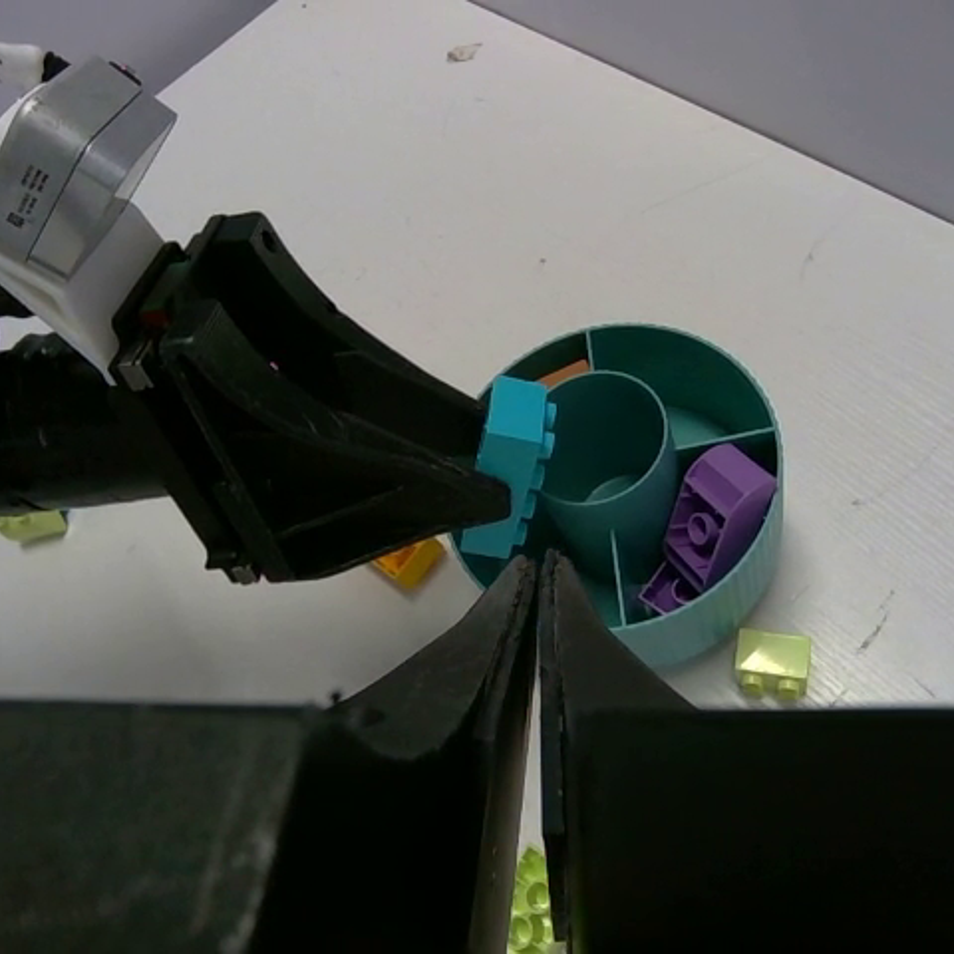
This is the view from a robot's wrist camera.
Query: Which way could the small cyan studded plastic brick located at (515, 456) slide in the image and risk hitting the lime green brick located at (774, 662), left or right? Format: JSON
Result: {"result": "right"}
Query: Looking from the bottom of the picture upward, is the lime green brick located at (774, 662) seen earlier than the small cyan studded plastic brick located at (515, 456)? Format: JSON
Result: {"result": "yes"}
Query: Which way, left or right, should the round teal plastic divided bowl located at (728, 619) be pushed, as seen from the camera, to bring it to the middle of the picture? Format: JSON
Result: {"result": "left"}
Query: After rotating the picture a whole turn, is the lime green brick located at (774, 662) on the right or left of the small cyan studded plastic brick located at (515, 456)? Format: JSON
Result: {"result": "right"}
